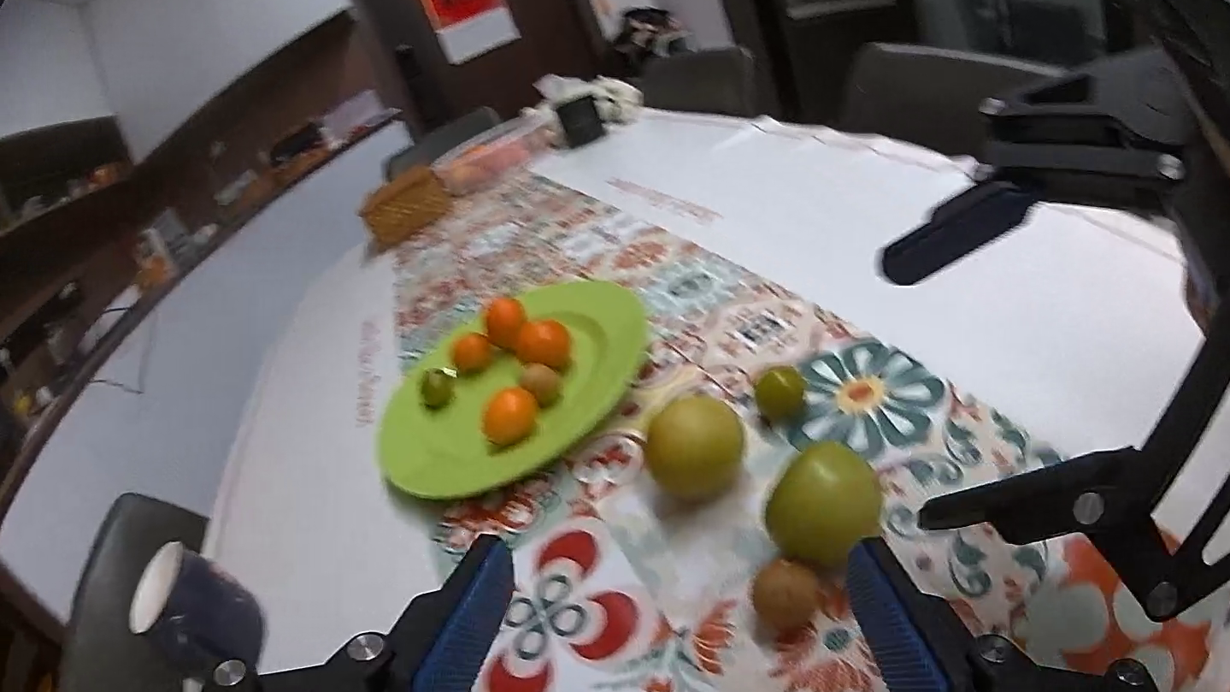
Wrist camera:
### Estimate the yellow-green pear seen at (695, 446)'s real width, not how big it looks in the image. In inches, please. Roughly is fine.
It measures about 2 inches.

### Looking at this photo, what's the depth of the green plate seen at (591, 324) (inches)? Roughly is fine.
The camera is 15 inches from the green plate seen at (591, 324).

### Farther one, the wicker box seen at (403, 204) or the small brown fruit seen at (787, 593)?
My answer is the wicker box.

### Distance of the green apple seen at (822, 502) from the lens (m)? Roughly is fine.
Around 0.19 metres.

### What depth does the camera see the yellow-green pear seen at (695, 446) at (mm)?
Roughly 226 millimetres.

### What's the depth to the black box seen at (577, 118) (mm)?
874 millimetres from the camera.

